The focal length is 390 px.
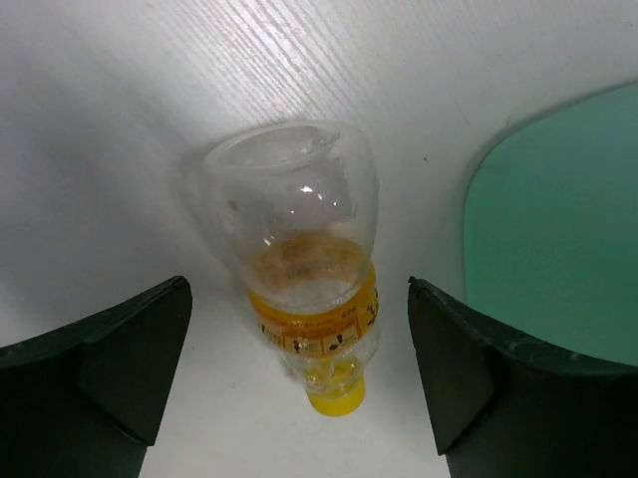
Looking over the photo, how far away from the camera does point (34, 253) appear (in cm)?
16.1

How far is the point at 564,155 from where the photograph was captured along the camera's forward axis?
7.53 inches

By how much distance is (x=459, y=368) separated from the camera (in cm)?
9.7

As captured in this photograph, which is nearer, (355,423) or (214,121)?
(214,121)

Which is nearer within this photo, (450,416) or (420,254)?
(450,416)

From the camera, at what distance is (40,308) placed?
0.556ft

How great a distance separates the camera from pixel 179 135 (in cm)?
16.1

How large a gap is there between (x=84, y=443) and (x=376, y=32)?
177 mm

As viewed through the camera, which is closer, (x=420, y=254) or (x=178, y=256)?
(x=178, y=256)

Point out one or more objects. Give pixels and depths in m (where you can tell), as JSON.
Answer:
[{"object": "clear yellow-capped bottle", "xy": [304, 258]}, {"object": "white tabletop", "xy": [120, 129], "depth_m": 0.153}]

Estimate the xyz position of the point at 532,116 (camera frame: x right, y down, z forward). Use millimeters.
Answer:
(119, -68, 209)

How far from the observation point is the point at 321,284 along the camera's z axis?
16.5 cm

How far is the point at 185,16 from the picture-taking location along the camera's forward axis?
0.146 metres

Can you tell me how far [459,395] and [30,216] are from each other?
0.549 feet

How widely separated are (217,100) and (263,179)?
0.039 meters

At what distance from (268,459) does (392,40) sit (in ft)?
0.811

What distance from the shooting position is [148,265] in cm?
17.7

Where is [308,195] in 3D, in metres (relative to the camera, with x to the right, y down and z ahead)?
(-0.001, -0.023, 0.188)
